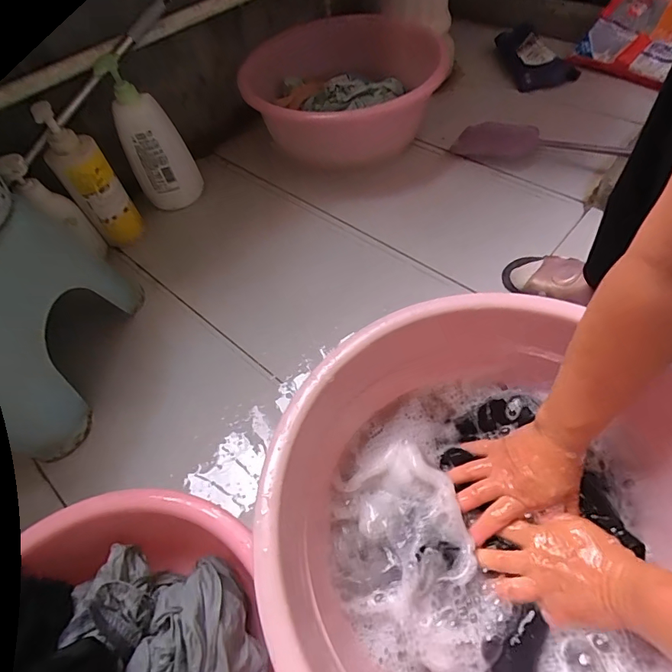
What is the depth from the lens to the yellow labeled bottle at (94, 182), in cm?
72.6
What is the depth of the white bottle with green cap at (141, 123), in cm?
78.3
